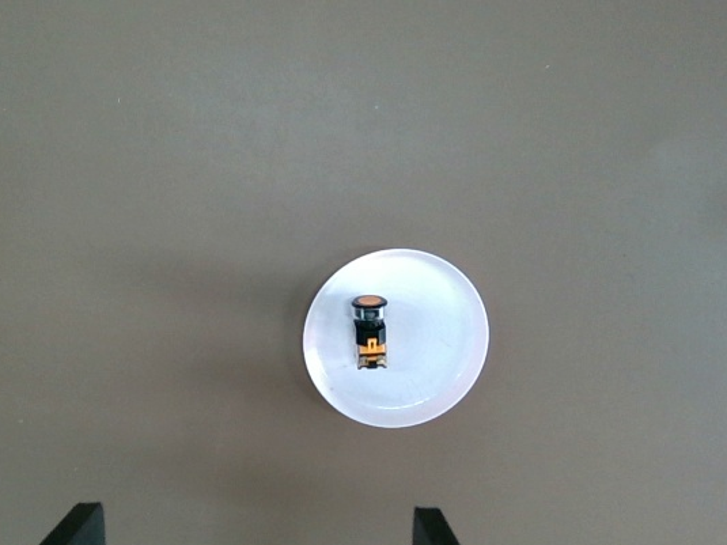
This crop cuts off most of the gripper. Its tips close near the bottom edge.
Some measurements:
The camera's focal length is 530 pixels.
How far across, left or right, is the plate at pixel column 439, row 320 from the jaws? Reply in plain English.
The sideways correction needed to align the end effector with the plate at pixel column 439, row 320 is 6.2 in right.
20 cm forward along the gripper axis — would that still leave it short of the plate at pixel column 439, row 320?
yes
